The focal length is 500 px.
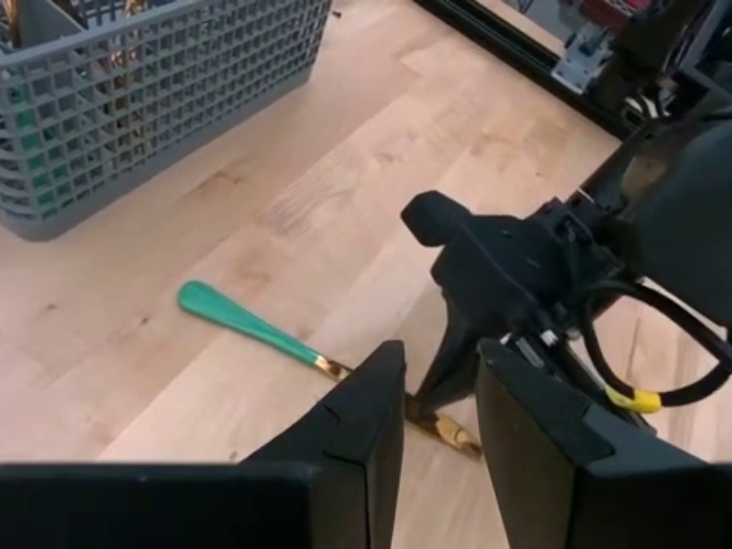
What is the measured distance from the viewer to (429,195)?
11.52 inches

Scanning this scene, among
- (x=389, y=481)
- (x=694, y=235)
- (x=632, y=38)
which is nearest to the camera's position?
(x=389, y=481)

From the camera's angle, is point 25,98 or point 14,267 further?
point 14,267

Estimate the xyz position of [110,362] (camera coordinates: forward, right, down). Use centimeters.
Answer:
(28.9, -14.4, 5.0)

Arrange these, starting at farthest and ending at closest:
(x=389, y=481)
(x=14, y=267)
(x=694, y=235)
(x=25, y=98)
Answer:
(x=14, y=267) → (x=25, y=98) → (x=694, y=235) → (x=389, y=481)

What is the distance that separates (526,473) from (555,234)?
0.612 feet

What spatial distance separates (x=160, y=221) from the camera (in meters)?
0.353

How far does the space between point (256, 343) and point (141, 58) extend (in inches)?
7.07

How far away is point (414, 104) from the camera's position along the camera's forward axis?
533 millimetres

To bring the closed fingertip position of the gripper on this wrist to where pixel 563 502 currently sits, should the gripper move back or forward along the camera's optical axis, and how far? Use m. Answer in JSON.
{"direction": "back", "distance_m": 0.046}

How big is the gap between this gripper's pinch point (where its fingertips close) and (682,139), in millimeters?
130

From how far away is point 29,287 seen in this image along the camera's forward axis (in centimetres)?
30.0

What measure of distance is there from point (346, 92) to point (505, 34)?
0.306 meters

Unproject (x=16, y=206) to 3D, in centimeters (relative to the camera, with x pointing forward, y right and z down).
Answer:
(29.5, -20.0, -3.9)

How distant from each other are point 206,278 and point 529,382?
0.290 meters

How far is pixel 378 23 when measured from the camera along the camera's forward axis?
608 mm

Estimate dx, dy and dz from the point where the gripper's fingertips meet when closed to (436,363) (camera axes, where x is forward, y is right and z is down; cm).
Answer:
(17.3, 2.4, 3.1)

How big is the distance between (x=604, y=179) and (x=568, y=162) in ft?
1.194

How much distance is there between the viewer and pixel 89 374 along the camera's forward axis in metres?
0.282

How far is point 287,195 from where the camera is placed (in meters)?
0.404

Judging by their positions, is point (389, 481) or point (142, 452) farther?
point (142, 452)

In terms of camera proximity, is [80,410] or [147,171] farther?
[147,171]

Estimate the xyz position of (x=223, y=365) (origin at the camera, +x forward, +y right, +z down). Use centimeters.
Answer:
(30.7, -8.6, 5.5)

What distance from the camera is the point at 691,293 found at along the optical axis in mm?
166

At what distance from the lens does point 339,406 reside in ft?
0.237

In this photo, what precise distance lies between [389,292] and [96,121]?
0.217 meters

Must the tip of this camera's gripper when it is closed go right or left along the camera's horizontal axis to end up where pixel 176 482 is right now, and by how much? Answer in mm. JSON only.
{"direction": "left", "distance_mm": 31}
